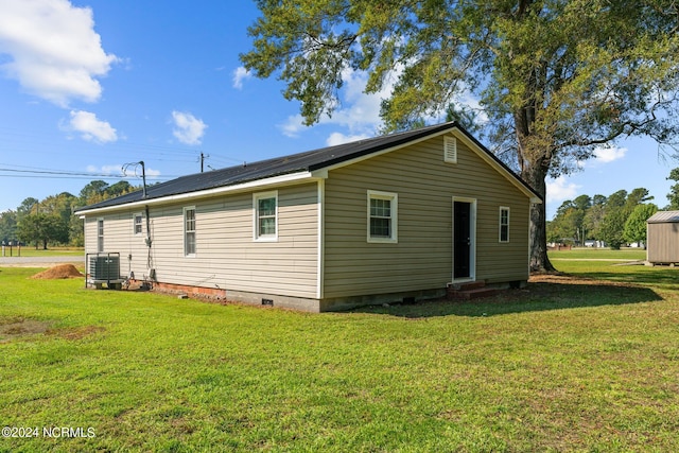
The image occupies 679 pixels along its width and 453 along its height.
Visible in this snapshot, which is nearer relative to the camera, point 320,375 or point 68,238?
point 320,375

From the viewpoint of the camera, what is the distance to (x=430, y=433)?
3.07 m

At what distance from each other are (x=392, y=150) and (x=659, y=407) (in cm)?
667

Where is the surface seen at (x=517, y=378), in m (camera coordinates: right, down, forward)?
(1.73, 1.48, 4.34)

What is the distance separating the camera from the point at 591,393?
12.9 feet

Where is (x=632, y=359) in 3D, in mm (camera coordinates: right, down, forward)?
(3375, 1526, 5109)

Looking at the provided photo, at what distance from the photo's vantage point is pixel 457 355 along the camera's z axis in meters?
5.15

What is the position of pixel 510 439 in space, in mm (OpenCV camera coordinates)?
(1160, 1444, 3008)

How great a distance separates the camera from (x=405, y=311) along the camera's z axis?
8.59 m

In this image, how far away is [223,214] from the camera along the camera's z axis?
1058 centimetres

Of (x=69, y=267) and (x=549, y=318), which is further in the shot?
(x=69, y=267)

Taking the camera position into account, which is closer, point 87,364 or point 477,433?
point 477,433

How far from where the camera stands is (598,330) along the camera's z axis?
266 inches

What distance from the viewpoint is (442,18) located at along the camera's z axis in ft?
52.2

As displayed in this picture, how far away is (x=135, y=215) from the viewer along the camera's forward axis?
1409 cm

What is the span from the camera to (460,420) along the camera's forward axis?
3303 millimetres

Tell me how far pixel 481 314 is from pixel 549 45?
920 centimetres

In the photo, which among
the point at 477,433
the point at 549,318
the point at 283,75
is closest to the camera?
the point at 477,433

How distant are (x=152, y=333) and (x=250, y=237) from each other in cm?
372

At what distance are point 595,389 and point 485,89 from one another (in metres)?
13.1

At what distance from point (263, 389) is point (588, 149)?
1693 cm

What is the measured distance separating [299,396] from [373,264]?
218 inches

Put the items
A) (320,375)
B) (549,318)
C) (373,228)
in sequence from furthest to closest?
(373,228) > (549,318) > (320,375)
